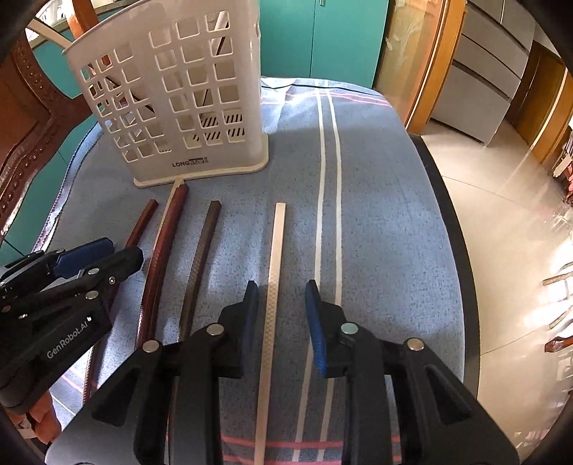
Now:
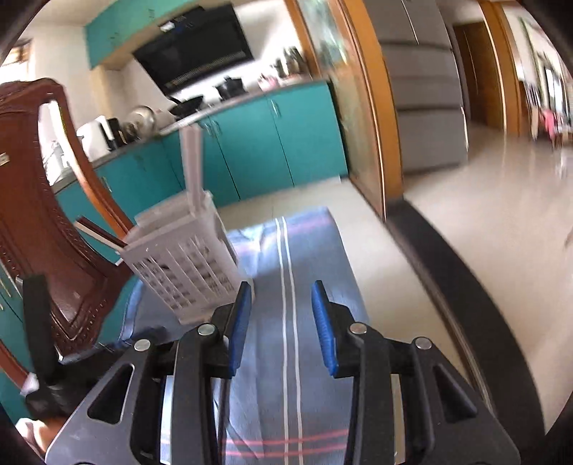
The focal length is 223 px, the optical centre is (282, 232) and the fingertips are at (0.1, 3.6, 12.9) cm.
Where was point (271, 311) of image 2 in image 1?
[296, 192]
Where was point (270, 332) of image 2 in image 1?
[292, 228]
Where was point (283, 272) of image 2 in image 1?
[323, 135]
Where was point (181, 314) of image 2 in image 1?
[140, 170]
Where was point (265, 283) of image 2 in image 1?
[289, 144]
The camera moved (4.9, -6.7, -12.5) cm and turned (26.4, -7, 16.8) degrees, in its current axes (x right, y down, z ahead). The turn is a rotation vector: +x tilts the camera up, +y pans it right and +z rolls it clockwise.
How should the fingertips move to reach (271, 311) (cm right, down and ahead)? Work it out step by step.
Same point in image 1: (296, 192)
Lens distortion: small
With the camera's turn undone = (296, 192) rotated by (-26.4, 7, -16.8) degrees = (327, 289)
Parallax in x = 327 - 271 = 56 px
Pixels from centre = 327 - 282 = 45 px
Depth = (focal length * move right - pixels from centre * move ahead) / parallax = (223 * 4.9 - 45 * (-12.5)) / 56 = (1092.7 - (-562.5)) / 56 = 1655.2 / 56 = 29.6 cm
Right of the camera: about -1.6 cm
Down from the camera: about 10.9 cm
From the fingertips = (right, down, depth) - fingertips = (-1.6, 10.9, 29.6) - (0.1, 3.6, 12.9) = (-1.7, 7.3, 16.7) cm
Would the fingertips close on that exact spot? no
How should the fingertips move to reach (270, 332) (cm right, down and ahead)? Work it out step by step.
Same point in image 1: (292, 228)
Lens distortion: small
With the camera's turn undone = (292, 228) rotated by (-26.4, 7, -16.8) degrees = (337, 329)
Parallax in x = 337 - 270 = 67 px
Pixels from centre = 337 - 282 = 55 px
Depth = (focal length * move right - pixels from centre * move ahead) / parallax = (223 * 4.9 - 55 * (-12.5)) / 67 = (1092.7 - (-687.5)) / 67 = 1780.2 / 67 = 26.6 cm
Right of the camera: about -1.6 cm
Down from the camera: about 12.9 cm
From the fingertips = (right, down, depth) - fingertips = (-1.6, 12.9, 26.6) - (0.1, 3.6, 12.9) = (-1.7, 9.3, 13.7) cm
Would the fingertips close on that exact spot? no
